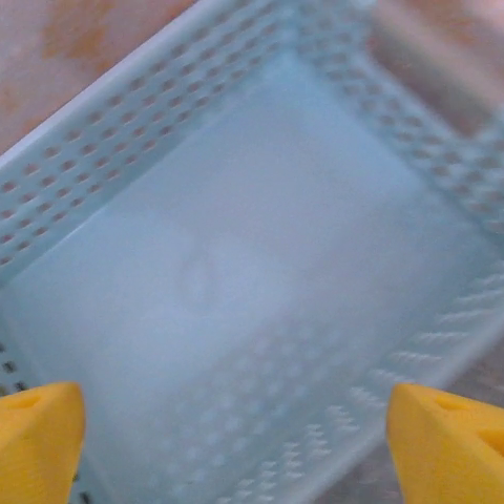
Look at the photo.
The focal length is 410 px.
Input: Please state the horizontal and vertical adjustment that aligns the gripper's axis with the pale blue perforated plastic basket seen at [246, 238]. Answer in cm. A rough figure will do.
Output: 1 centimeter to the right, 4 centimeters down
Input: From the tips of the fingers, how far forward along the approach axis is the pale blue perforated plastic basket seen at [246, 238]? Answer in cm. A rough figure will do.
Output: about 17 centimeters
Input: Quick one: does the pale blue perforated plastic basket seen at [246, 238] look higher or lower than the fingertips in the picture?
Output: higher
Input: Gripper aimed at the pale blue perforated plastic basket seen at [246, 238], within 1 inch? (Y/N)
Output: N
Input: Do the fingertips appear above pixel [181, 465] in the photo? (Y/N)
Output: Y
